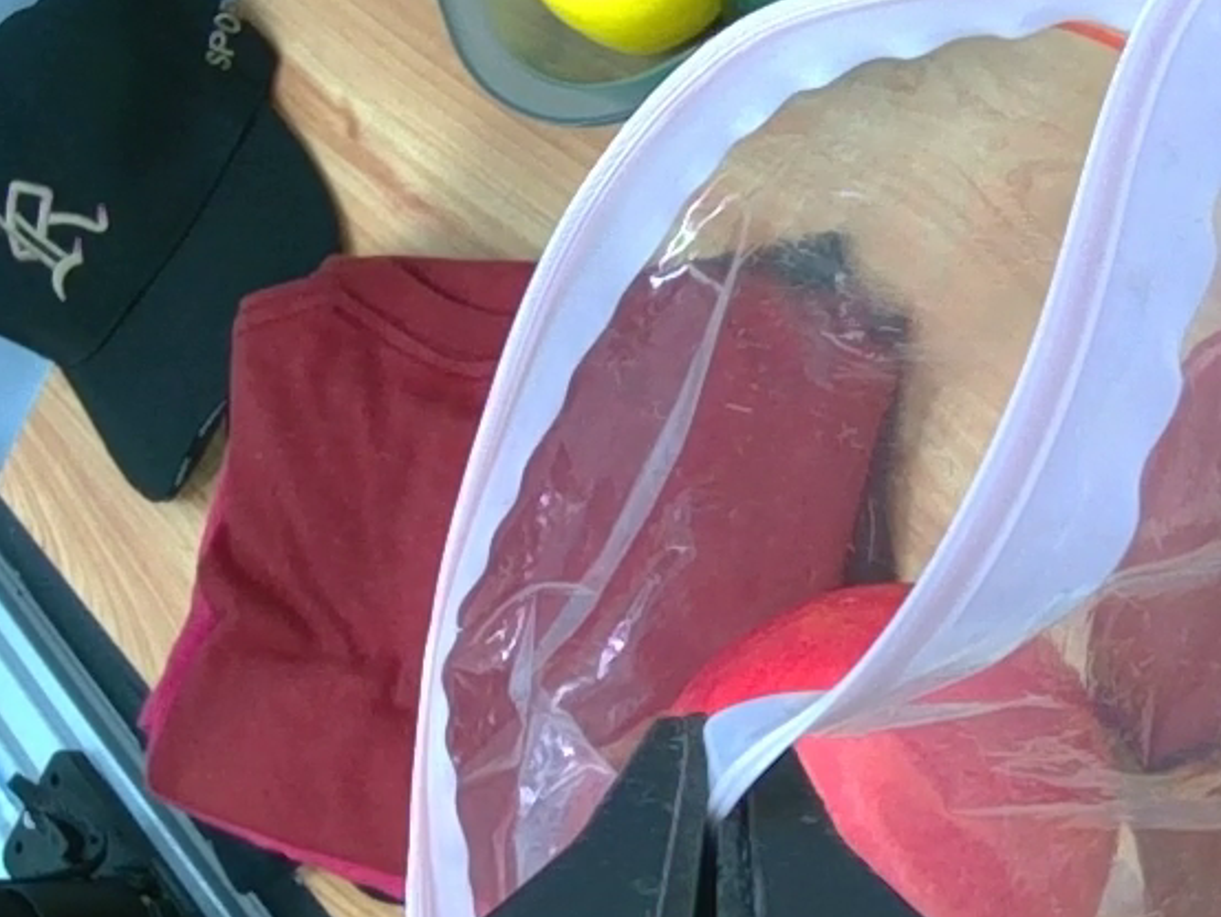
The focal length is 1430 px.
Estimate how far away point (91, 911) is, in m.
0.574
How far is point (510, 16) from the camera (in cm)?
46.8
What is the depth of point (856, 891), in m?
0.097
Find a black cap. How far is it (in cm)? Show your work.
Pixel: (124, 203)
Edge pixels: (6, 339), (274, 74)
Apparent span = √((274 - 6)² + (339 - 74)²) = 377 px
Physical span ≈ 16.7 cm
Distance = focal length · physical span / apparent span = 1430 · 16.7 / 377 = 63.3 cm
